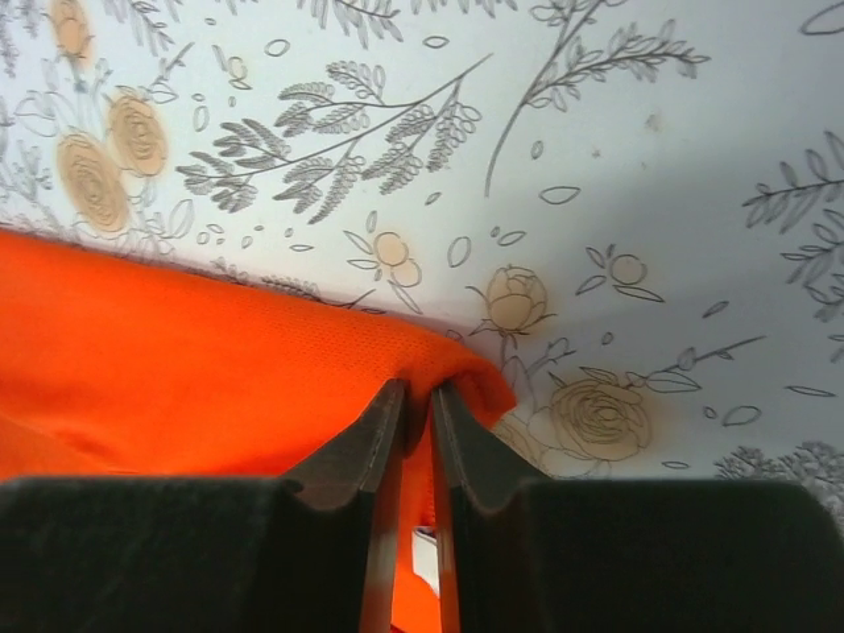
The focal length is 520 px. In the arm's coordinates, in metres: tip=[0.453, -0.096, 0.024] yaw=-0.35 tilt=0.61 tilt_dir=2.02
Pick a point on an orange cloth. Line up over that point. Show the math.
Orange cloth: pixel (148, 369)
Spot straight below the gripper: (417, 388)
Offset right in the picture ≈ -0.130 m
Offset up in the picture ≈ -0.032 m, after correcting for the viewing angle (in raw pixels, the point is above the landing spot)
Picture right, in the arm's axes = (cos(yaw), sin(yaw)) = (cos(-0.35), sin(-0.35)) = (0.939, -0.343)
Picture up, in the arm's axes = (-sin(yaw), cos(yaw)) = (0.343, 0.939)
Move = offset right · picture right + offset up · picture up = -0.130 · (0.939, -0.343) + (-0.032) · (0.343, 0.939) = (-0.133, 0.015) m
Target = tip + move = (0.453, -0.096) + (-0.133, 0.015) = (0.320, -0.081) m
Distance to move = √((-0.133)² + 0.015²) = 0.134 m
Lined up to begin with (within 0.02 m)? 0.134 ≥ 0.02, so no
